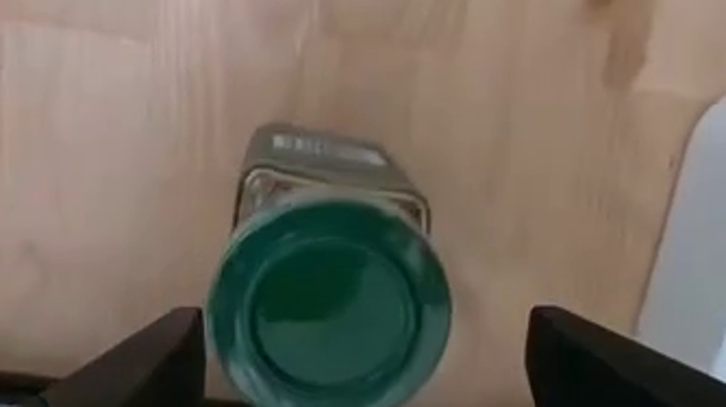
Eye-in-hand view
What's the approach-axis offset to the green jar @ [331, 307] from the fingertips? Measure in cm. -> 1.4 cm
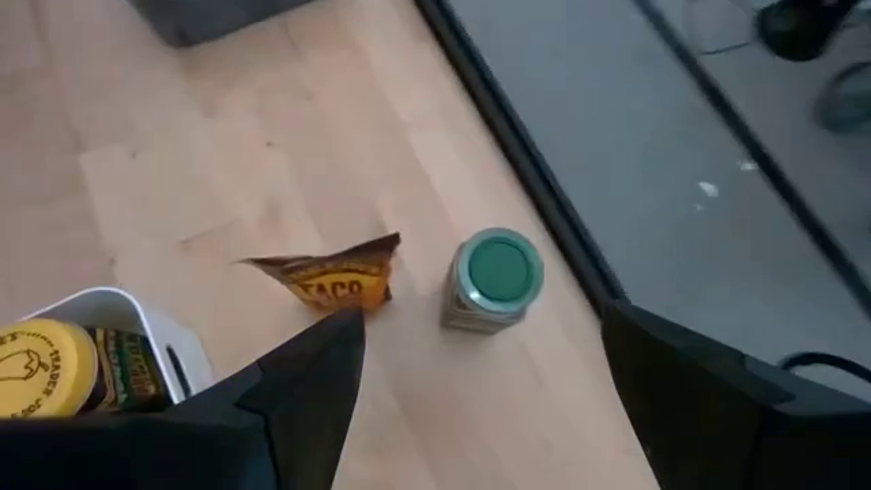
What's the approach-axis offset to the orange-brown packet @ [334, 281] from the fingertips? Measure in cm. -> 11.3 cm
